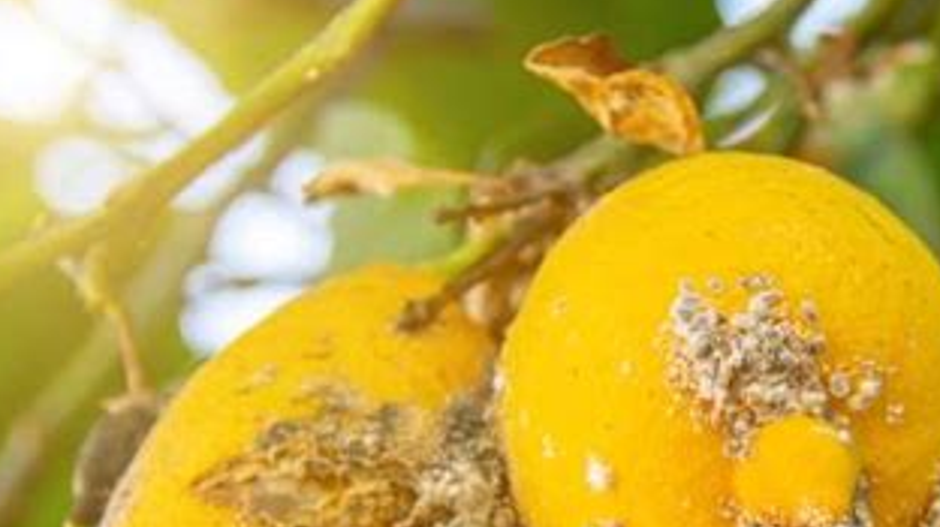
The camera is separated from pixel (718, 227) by 44.9 cm.
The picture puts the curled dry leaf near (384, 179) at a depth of 50.0 cm.
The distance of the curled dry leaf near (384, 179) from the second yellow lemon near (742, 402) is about 8.6 cm.
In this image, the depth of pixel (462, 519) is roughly 46.6 cm.
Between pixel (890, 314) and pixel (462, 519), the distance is 6.4 cm.
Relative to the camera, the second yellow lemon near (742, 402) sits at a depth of 43.6 cm.
